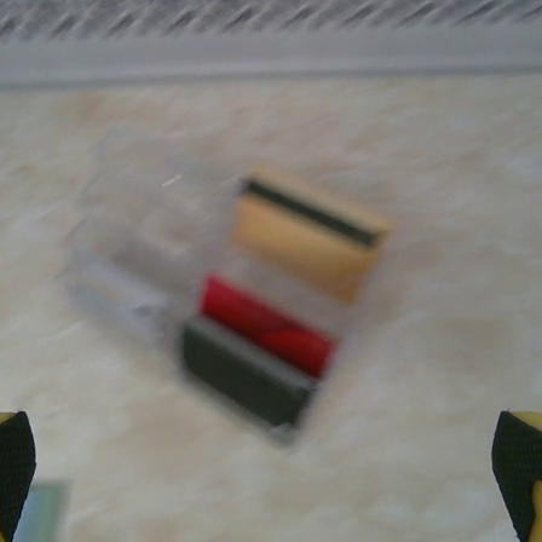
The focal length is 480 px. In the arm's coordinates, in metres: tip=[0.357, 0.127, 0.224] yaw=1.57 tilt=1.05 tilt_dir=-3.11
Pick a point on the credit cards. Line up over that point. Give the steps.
Credit cards: at (298, 237)
Spot straight below the gripper: (284, 529)
Error right in the image: about 0.014 m
Error up in the image: about 0.138 m
Image right, in the arm's axes = (cos(yaw), sin(yaw)) = (cos(1.57), sin(1.57)) = (0.001, 1.000)
Image up, in the arm's axes = (-sin(yaw), cos(yaw)) = (-1.000, 0.001)
Move = error right * image right + error up * image up = 0.014 * (0.001, 1.000) + 0.138 * (-1.000, 0.001) = (-0.138, 0.014) m
New position = tip + move = (0.357, 0.127) + (-0.138, 0.014) = (0.219, 0.141) m
Distance to move = sqrt((-0.138)^2 + 0.014^2) = 0.139 m
Lined up to begin with (within 0.02 m)? 0.139 >= 0.02, so no
